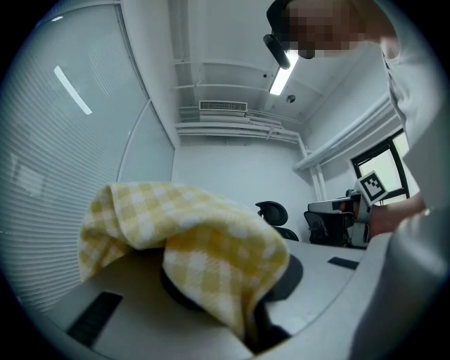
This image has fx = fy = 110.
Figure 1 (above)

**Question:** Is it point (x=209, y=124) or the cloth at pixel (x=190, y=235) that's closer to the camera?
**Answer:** The cloth at pixel (x=190, y=235), by the look of it.

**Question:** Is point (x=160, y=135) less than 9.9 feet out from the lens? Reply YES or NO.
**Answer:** YES

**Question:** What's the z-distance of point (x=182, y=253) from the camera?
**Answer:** It's 0.2 feet away.

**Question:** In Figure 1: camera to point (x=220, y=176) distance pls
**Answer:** Approximately 7.1 feet.

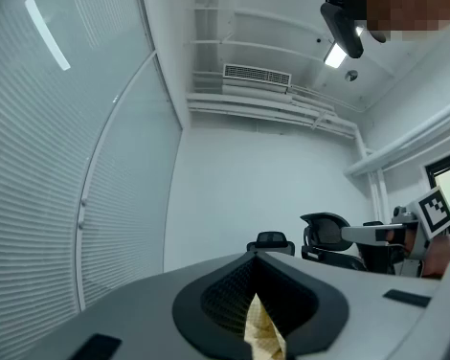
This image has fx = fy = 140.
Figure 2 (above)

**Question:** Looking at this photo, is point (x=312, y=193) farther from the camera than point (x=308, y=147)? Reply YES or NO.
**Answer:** NO

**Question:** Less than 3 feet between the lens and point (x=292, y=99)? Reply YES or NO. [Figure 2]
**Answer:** NO

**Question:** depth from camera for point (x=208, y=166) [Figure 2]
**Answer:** Depth: 6.8 feet.

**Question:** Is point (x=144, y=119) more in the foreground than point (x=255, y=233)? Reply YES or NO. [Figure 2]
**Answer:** YES

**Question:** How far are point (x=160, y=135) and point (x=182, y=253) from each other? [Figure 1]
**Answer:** Roughly 5.7 feet.

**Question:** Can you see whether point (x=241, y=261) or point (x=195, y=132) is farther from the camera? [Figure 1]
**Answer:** Point (x=195, y=132) is the more distant one.

